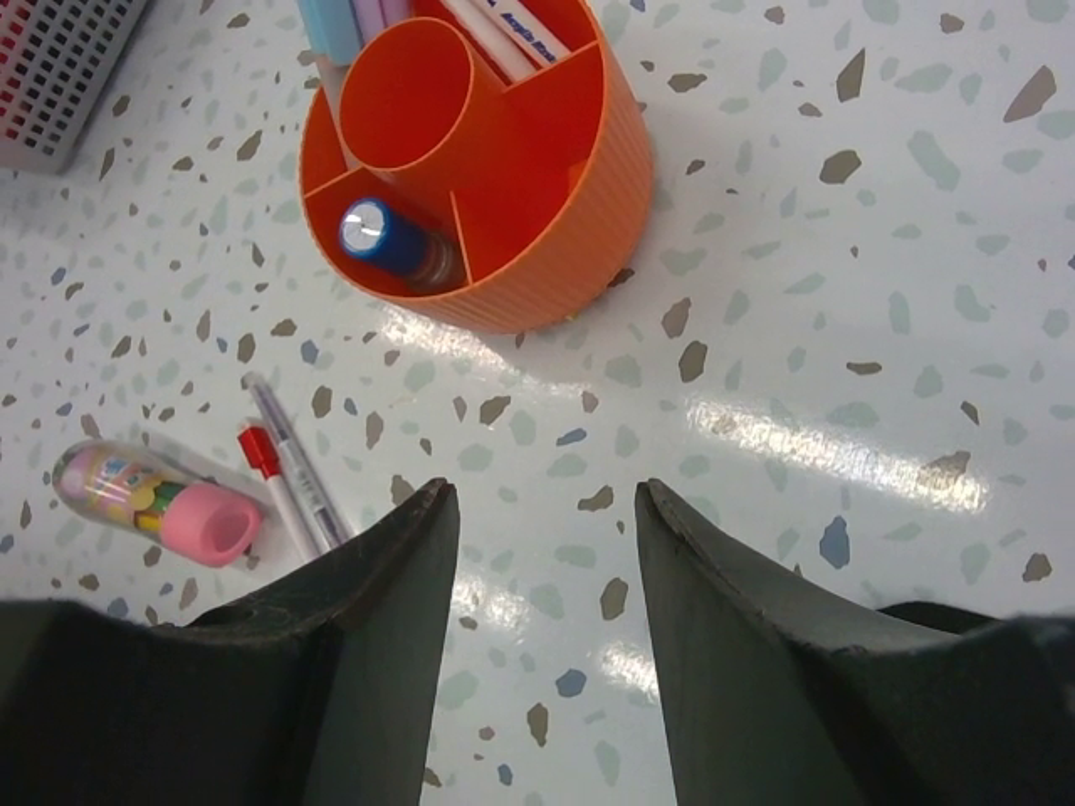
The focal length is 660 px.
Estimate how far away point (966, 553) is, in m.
0.27
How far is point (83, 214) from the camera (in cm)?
48.5
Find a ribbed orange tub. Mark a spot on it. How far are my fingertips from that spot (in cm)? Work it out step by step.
Where the fingertips would meet: at (544, 492), depth: about 14.9 cm
Ribbed orange tub: at (531, 168), depth: about 28.9 cm
Ahead = object depth - fingertip depth = 28.9 - 14.9 = 14.0 cm
Right of the fingertips: about -0.7 cm
Down from the fingertips: about -12.5 cm
Distance = sqrt(ahead^2 + right^2 + down^2) = sqrt(14.0^2 + (-0.7)^2 + (-12.5)^2) = 18.8 cm
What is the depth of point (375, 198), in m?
0.28
